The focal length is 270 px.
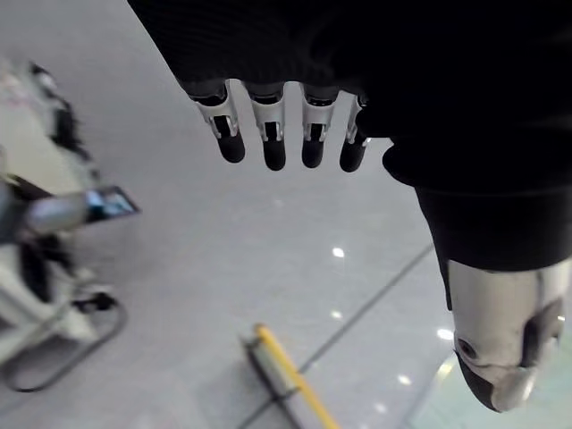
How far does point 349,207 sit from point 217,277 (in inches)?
18.95

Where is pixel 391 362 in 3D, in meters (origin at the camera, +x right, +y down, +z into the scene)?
(0.203, 0.292, 0.557)

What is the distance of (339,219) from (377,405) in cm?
50.8

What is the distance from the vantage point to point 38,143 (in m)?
0.77

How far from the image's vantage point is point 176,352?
1.887 ft

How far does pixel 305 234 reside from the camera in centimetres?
81.9

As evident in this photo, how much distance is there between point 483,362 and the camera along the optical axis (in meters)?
0.19

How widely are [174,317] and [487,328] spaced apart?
63.8cm

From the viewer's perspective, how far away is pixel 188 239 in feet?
2.66

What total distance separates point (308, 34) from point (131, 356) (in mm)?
698

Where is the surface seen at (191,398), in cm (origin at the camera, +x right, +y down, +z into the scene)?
(-19.9, 34.0, 51.3)

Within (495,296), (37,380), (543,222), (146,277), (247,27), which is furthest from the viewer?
(146,277)

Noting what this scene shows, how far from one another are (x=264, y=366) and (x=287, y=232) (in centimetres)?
42.5

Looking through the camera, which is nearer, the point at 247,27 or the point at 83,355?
the point at 247,27

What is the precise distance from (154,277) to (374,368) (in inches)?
23.14

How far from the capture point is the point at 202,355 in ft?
1.88

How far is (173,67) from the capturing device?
0.10 m

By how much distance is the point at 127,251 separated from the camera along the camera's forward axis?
78.1cm

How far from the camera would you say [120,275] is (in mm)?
717

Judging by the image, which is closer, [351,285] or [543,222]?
[543,222]

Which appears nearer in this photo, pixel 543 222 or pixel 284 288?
pixel 543 222

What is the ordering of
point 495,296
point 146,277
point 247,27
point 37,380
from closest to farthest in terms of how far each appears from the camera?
point 247,27
point 495,296
point 37,380
point 146,277

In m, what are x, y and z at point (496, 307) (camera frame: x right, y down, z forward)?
(0.120, 0.050, 0.158)
